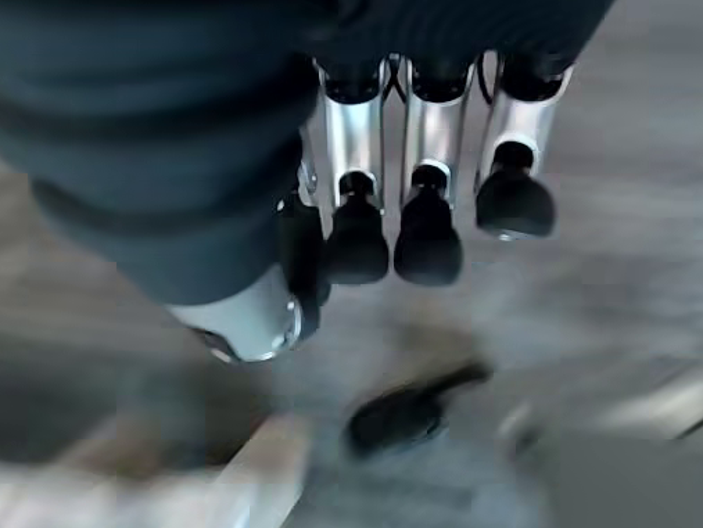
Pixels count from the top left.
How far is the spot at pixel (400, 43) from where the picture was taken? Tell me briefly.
Close to 7.6 cm.
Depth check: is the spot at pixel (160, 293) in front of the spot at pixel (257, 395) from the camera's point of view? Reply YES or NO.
YES
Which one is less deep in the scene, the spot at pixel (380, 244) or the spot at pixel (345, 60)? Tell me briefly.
The spot at pixel (345, 60) is closest.
